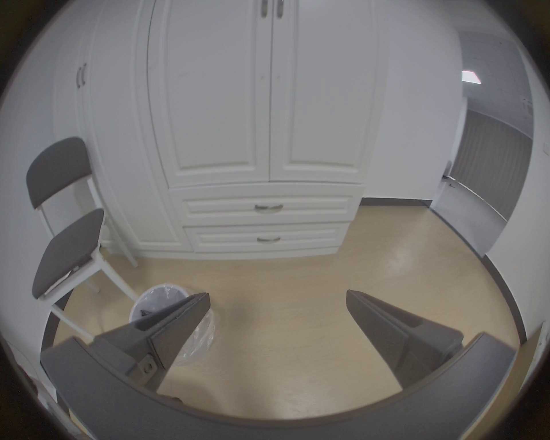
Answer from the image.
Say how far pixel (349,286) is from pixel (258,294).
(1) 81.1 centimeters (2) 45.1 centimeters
2
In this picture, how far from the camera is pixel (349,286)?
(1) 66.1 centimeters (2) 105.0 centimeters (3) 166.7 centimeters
1
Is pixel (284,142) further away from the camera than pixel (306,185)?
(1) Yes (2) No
2
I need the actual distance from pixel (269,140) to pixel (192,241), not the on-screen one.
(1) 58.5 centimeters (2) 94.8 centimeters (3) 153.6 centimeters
1
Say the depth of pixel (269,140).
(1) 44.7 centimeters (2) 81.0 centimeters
1
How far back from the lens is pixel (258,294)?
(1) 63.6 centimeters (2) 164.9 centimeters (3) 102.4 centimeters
1
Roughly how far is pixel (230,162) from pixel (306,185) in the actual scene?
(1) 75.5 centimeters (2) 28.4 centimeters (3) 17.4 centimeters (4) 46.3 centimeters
2
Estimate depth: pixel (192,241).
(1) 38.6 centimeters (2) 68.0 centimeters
2
